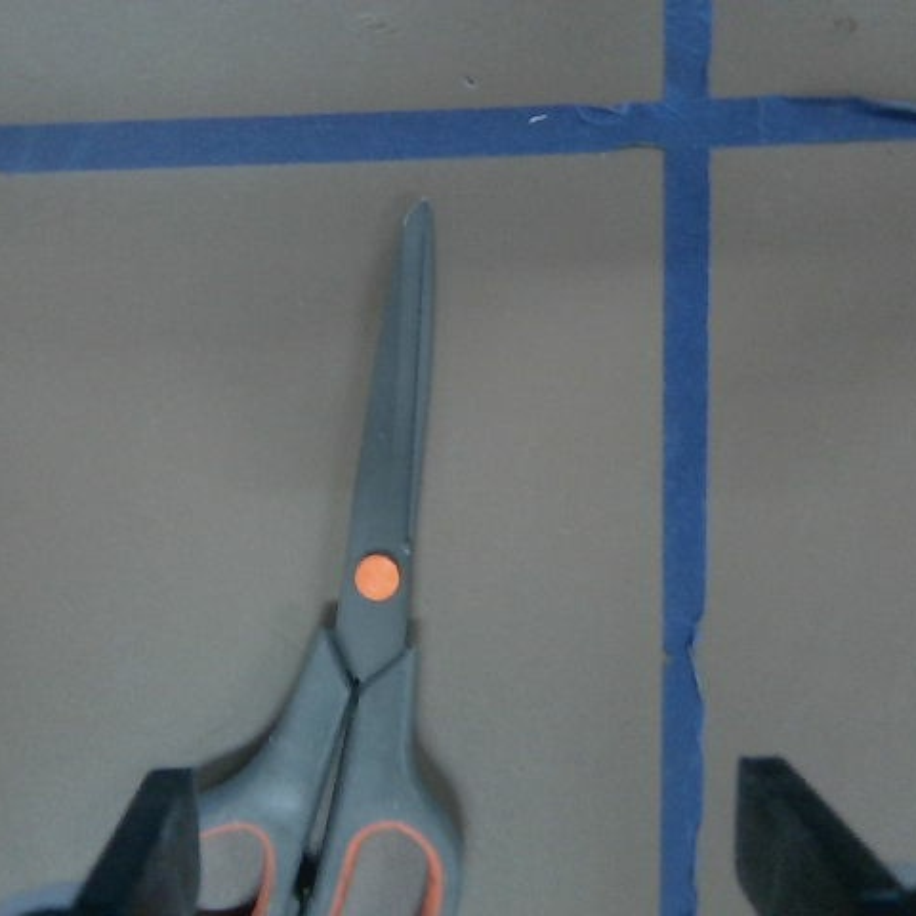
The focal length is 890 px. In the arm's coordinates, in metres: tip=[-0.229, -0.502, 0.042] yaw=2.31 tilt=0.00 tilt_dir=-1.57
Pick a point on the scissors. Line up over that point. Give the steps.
Scissors: pixel (334, 771)
Going straight down, the gripper lands at: (448, 690)
Error right in the image: about -0.026 m
Error up in the image: about -0.017 m
Image right, in the arm's axes = (cos(yaw), sin(yaw)) = (cos(2.31), sin(2.31)) = (-0.674, 0.739)
Image up, in the arm's axes = (-sin(yaw), cos(yaw)) = (-0.739, -0.674)
Move = error right * image right + error up * image up = -0.026 * (-0.674, 0.739) + (-0.017) * (-0.739, -0.674) = (0.030, -0.008) m
Goal = tip + move = (-0.229, -0.502) + (0.030, -0.008) = (-0.199, -0.510) m
Distance to move = sqrt(0.030^2 + (-0.008)^2) = 0.031 m
Lined up before the move (within 0.02 m)? 0.031 >= 0.02, so no
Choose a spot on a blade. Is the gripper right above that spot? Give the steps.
Blade: pixel (373, 619)
Going straight down, the gripper lands at: (448, 690)
Error right in the image: about -0.017 m
Error up in the image: about 0.018 m
Image right, in the arm's axes = (cos(yaw), sin(yaw)) = (cos(2.31), sin(2.31)) = (-0.674, 0.739)
Image up, in the arm's axes = (-sin(yaw), cos(yaw)) = (-0.739, -0.674)
Move = error right * image right + error up * image up = -0.017 * (-0.674, 0.739) + 0.018 * (-0.739, -0.674) = (-0.002, -0.025) m
Goal = tip + move = (-0.229, -0.502) + (-0.002, -0.025) = (-0.231, -0.527) m
Distance to move = sqrt((-0.002)^2 + (-0.025)^2) = 0.025 m
Lined up (within 0.02 m)? 0.025 >= 0.02, so no
